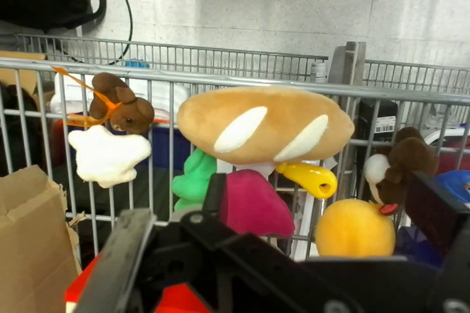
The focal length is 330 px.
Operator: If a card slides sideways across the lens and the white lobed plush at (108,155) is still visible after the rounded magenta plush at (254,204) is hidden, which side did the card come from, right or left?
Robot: right
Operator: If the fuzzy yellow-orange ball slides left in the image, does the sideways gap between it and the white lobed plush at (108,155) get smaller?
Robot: yes
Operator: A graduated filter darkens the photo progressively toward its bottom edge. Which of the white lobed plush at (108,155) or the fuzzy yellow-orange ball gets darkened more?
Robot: the fuzzy yellow-orange ball
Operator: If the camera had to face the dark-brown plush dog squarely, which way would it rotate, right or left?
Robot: right
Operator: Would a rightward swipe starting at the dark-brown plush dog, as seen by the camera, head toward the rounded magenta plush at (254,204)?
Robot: no
